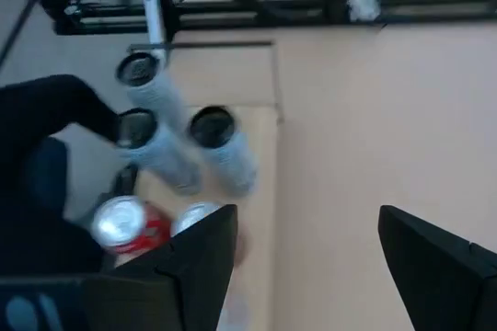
To bring the tool in line with the white-and-red canned beverage at pixel (132, 224), nudge it left.
For the fingers to line up with the silver canned beverage at pixel (217, 136), the hand should shift 8 cm to the left.
Along where the gripper points, the separation between its tips and the silver canned beverage at pixel (217, 136) is 20 cm.
Along the gripper's pointing direction, the white-and-red canned beverage at pixel (132, 224) lies ahead of the fingertips by 15 cm.
Measured in the wrist cam image, the white-and-red canned beverage at pixel (132, 224)'s vertical distance from the end effector's aim line is 9 cm down.
